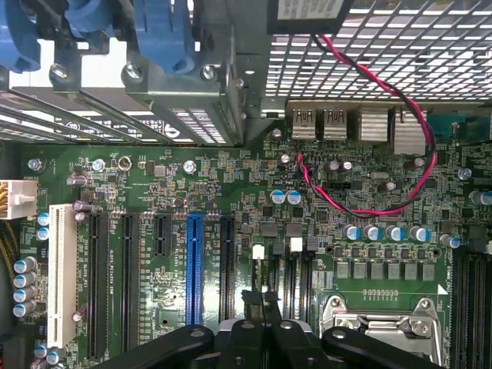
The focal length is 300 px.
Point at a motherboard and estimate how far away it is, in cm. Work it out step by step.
Location: (170, 231)
Endpoints: (21, 245), (456, 244)
Span in pixels = √((456 - 21)² + (245 - 244)²) = 435 px
True span ≈ 27.1 cm
Depth = focal length × true span / span in pixels = 300 × 27.1 / 435 = 18.7 cm
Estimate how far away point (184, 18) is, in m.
0.068
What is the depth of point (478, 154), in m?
0.186
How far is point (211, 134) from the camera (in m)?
0.145
